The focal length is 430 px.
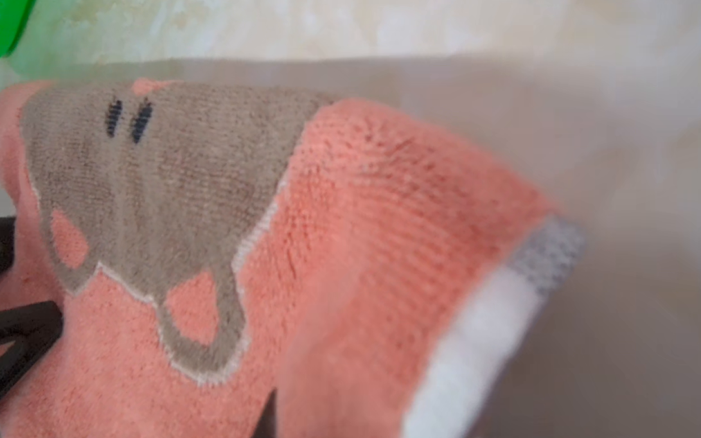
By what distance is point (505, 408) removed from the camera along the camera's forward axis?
86 millimetres

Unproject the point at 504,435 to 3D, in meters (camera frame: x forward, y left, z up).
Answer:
(0.086, -0.028, -0.037)

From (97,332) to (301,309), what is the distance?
9.8cm

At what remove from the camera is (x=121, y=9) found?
182mm

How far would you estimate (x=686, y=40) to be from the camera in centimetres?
7.2

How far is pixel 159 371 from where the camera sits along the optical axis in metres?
0.129

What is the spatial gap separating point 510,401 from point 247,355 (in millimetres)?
59

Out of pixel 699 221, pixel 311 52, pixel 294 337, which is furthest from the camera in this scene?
pixel 311 52

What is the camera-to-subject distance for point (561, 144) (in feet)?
0.269

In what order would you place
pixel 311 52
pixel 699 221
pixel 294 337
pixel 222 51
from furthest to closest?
1. pixel 222 51
2. pixel 311 52
3. pixel 294 337
4. pixel 699 221

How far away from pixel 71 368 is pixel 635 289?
0.172 meters

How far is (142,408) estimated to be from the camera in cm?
13.2

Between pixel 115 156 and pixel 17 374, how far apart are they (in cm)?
8.7

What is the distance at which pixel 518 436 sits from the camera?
85mm

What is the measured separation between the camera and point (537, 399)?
83 mm

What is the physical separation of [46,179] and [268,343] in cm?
12.8

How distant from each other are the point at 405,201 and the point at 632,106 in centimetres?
4.3

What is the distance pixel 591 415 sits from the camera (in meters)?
0.079

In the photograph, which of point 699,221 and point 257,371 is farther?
point 257,371

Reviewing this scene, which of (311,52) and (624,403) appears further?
(311,52)

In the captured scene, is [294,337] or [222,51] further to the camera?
[222,51]

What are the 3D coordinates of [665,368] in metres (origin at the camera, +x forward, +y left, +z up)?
(0.074, -0.049, -0.021)

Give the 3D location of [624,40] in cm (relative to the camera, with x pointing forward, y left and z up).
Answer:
(7.7, -4.9, 3.0)
